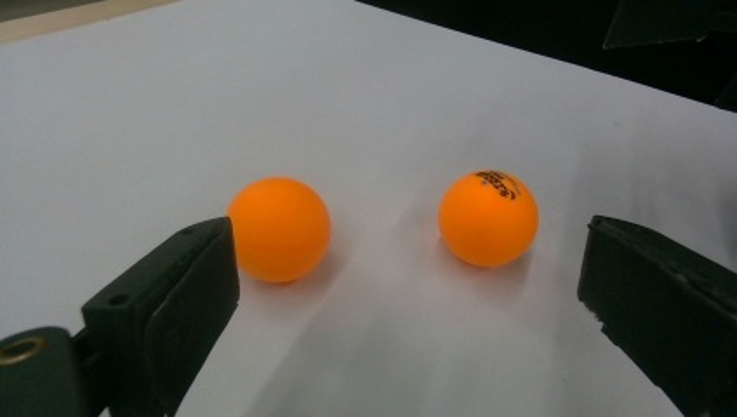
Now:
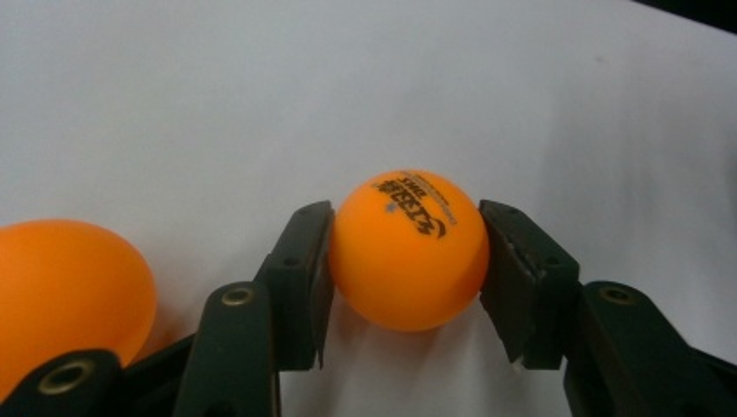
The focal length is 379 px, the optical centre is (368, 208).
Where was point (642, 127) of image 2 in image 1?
[649, 171]
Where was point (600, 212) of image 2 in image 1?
hidden
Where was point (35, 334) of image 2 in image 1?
[291, 231]
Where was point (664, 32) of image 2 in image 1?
[668, 106]
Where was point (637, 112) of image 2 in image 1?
[645, 160]
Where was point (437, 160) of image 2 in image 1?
hidden
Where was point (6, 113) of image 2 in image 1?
[212, 137]
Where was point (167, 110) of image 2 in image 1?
[309, 140]
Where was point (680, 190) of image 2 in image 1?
[680, 214]
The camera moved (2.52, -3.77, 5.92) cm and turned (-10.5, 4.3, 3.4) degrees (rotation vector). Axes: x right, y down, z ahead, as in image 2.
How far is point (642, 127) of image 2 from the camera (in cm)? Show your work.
Same point in image 1: (649, 171)
Lens distortion: small
Corrected for the turn = (649, 171) rotated by (10.5, -4.3, -3.4) degrees = (612, 87)
Shift in y = 87 - 127 = -40 px
Pixels from centre = 87 - 208 = -121 px
Depth = (focal length * move down - pixels from centre * move ahead) / shift = (379 * (-3.77) - (-121) * 5.92) / (-40) = (-1428.83 - (-716.32)) / (-40) = -712.51 / (-40) = 17.8 cm
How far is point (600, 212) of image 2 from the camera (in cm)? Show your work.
Same point in image 1: hidden, so can't triangulate
Depth ≈ 14.4 cm
